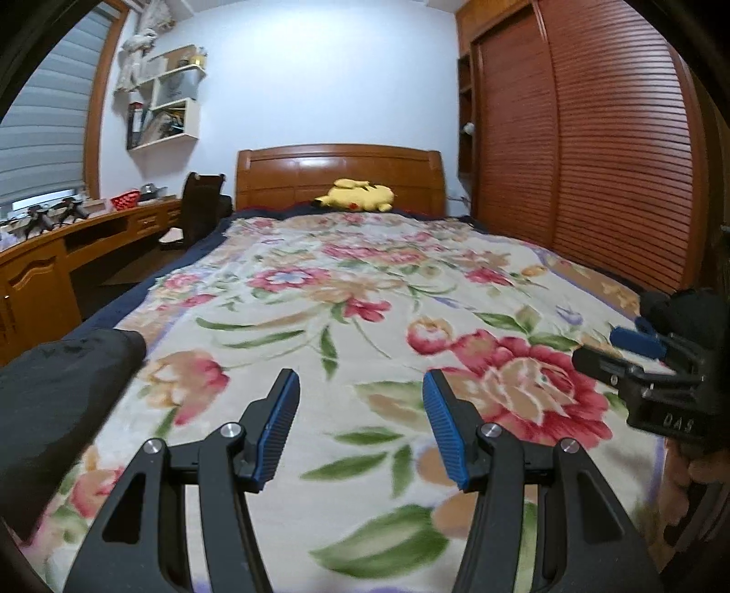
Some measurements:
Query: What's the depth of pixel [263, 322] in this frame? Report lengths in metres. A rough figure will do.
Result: approx. 0.42 metres
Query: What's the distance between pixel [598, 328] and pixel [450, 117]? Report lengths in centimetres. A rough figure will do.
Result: approx. 200 centimetres
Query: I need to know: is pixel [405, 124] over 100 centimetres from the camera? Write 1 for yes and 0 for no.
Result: 1
